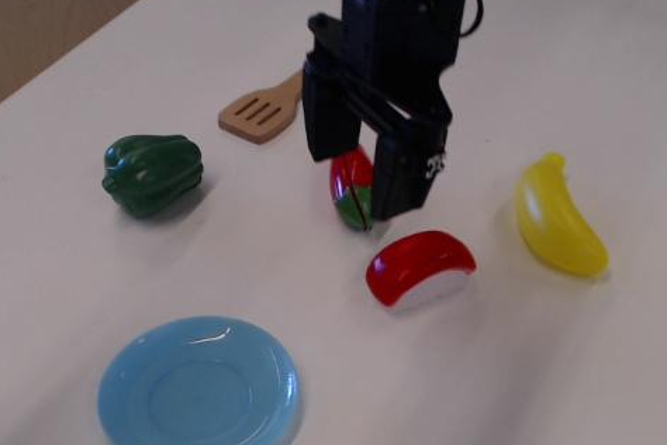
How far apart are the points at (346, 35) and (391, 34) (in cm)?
2.5
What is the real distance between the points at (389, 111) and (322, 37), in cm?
4.9
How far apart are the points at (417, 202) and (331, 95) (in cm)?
6.7
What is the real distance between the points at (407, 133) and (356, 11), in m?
0.054
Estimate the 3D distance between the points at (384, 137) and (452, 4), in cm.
6.1
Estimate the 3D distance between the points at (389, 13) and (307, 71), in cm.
7.0
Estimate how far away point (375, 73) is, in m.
0.365
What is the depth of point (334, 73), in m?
0.408
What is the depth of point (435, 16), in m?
0.361
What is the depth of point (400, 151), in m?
0.365
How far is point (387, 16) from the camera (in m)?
0.348
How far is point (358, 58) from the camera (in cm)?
37.0
